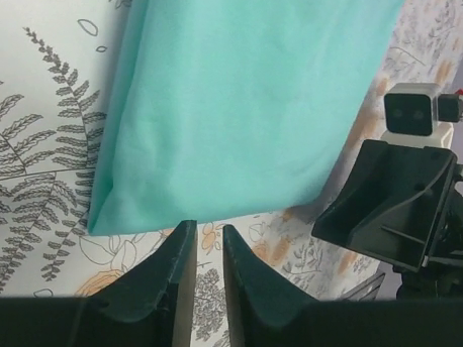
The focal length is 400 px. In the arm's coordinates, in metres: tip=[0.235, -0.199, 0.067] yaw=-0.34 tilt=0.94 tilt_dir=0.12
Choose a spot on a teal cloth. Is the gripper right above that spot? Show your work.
Teal cloth: at (255, 43)
Where the gripper would land: (146, 202)
Gap right in the picture ≈ 0.081 m
Gap up in the picture ≈ 0.054 m
Picture right, in the arm's axes = (cos(yaw), sin(yaw)) = (cos(-0.34), sin(-0.34)) = (0.943, -0.333)
Picture up, in the arm's axes = (-sin(yaw), cos(yaw)) = (0.333, 0.943)
Move = gap right × picture right + gap up × picture up = 0.081 × (0.943, -0.333) + 0.054 × (0.333, 0.943) = (0.094, 0.024) m
Goal = tip + move = (0.235, -0.199) + (0.094, 0.024) = (0.329, -0.175) m
Length of the move = √(0.094² + 0.024²) = 0.097 m
Lined up (within 0.02 m)? 0.097 ≥ 0.02, so no
